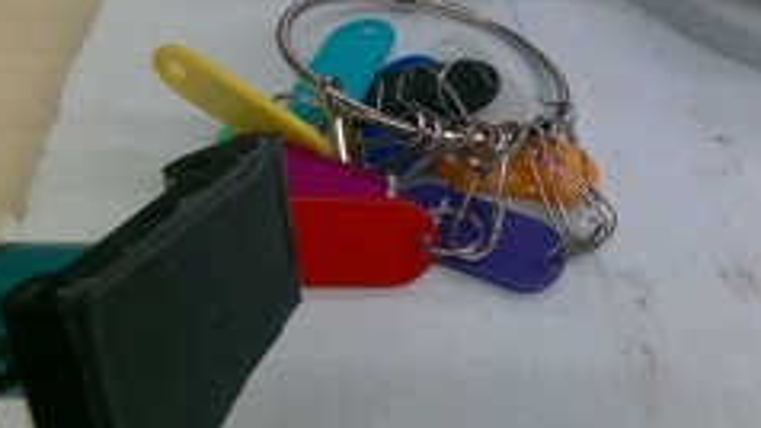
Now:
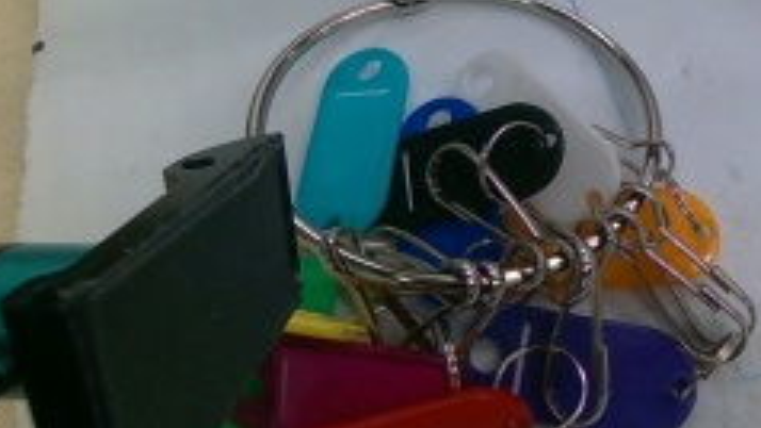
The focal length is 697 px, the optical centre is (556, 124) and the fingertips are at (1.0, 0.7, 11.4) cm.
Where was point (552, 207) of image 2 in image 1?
[485, 119]
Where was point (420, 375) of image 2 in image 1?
[368, 185]
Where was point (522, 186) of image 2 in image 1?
[467, 101]
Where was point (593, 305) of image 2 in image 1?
[499, 193]
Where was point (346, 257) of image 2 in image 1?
[336, 95]
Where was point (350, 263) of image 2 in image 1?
[338, 99]
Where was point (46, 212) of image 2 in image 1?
[94, 64]
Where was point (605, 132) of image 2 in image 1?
[530, 93]
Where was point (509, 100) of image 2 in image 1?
[468, 56]
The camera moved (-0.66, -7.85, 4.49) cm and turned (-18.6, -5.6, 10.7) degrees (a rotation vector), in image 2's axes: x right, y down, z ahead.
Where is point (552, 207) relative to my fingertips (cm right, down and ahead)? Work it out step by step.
Match in image 1: (485, 119)
Lens distortion: small
With the camera's turn undone = (485, 119) rotated by (18.6, 5.6, -10.7) degrees = (530, -106)
Parallax in y = -106 - 207 = -313 px
Pixels from centre = -106 - 124 = -230 px
Depth = (focal length · move down - pixels from centre · move ahead) / parallax = (697 · (-7.85) - (-230) · 4.49) / (-313) = (-5471.45 - (-1032.7)) / (-313) = -4438.75 / (-313) = 14.2 cm
Right of the camera = (x - centre x) · depth / focal length = (552 - 556) · 14.2 / 697 = -0.1 cm
Down from the camera = (y - centre y) · depth / focal length = (207 - 124) · 14.2 / 697 = 1.7 cm
From the fingertips = (right, down, depth) - fingertips = (-0.1, 1.7, 14.2) - (1.0, 0.7, 11.4) = (-1.1, 1.0, 2.8) cm
Would closing now pinch that exact spot? no
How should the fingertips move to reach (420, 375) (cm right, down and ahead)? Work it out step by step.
Match in image 1: (368, 185)
Lens distortion: small
With the camera's turn undone = (368, 185) rotated by (18.6, 5.6, -10.7) degrees = (430, -14)
Parallax in y = -14 - 375 = -389 px
Pixels from centre = -14 - 124 = -138 px
Depth = (focal length · move down - pixels from centre · move ahead) / parallax = (697 · (-7.85) - (-138) · 4.49) / (-389) = (-5471.45 - (-619.62)) / (-389) = -4851.83 / (-389) = 12.5 cm
Right of the camera = (x - centre x) · depth / focal length = (420 - 556) · 12.5 / 697 = -2.4 cm
Down from the camera = (y - centre y) · depth / focal length = (375 - 124) · 12.5 / 697 = 4.5 cm
From the fingertips = (right, down, depth) - fingertips = (-2.4, 4.5, 12.5) - (1.0, 0.7, 11.4) = (-3.4, 3.8, 1.1) cm
Would closing now pinch that exact spot? no
